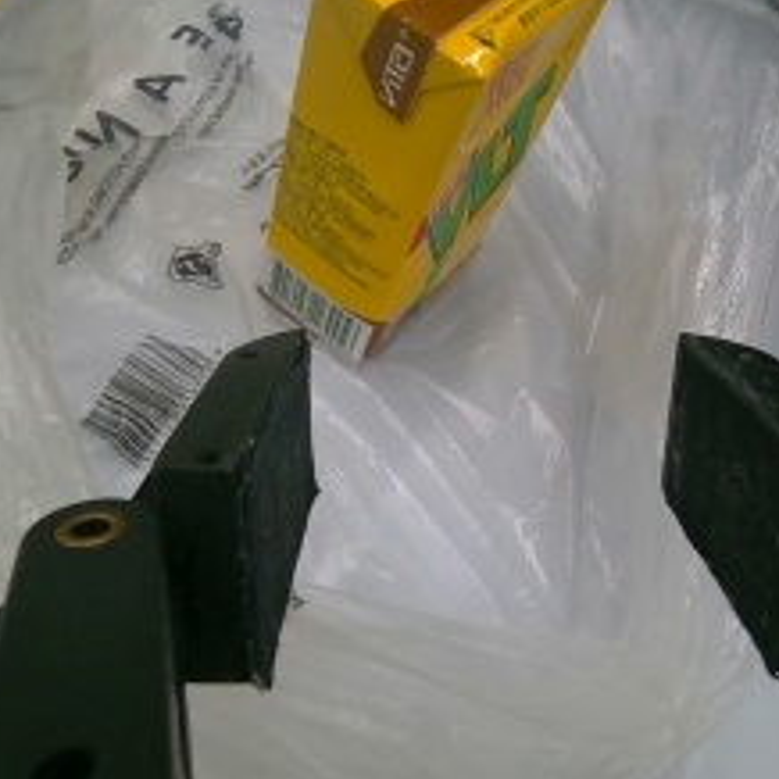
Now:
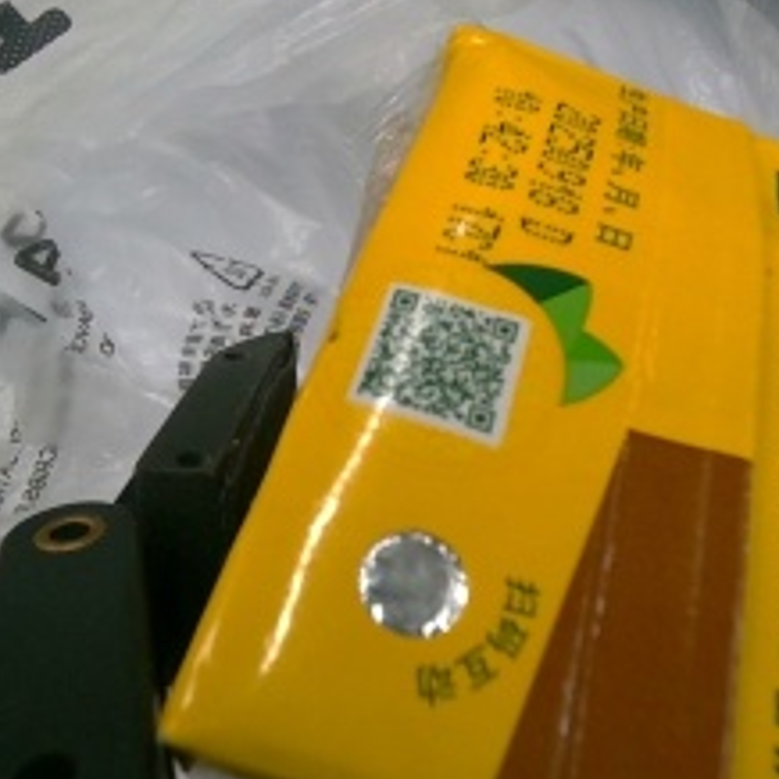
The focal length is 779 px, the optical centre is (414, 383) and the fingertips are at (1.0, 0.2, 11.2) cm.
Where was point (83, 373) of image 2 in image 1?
[245, 82]
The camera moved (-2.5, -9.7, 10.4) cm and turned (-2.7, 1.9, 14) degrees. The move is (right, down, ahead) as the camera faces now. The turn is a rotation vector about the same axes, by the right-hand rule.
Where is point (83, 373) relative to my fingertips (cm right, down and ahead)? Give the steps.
Same point in image 1: (245, 82)
Lens distortion: small
Corrected for the turn = (245, 82) rotated by (2.7, -1.9, -14) degrees = (140, 91)
Shift in y = 91 − 373 = -282 px
Pixels from centre = 91 − 383 = -292 px
Depth = (focal length × move down − pixels from centre × move ahead) / shift = (779 × (-9.7) − (-292) × 10.4) / (-282) = (-7556.3 − (-3036.8)) / (-282) = -4519.5 / (-282) = 16.0 cm
Right of the camera = (x − centre x) × depth / focal length = (83 − 414) × 16.0 / 779 = -6.8 cm
Down from the camera = (y − centre y) × depth / focal length = (373 − 383) × 16.0 / 779 = -0.2 cm
From the fingertips = (right, down, depth) − fingertips = (-6.8, -0.2, 16.0) − (1.0, 0.2, 11.2) = (-7.8, -0.4, 4.8) cm
Would the fingertips close on that exact spot? no
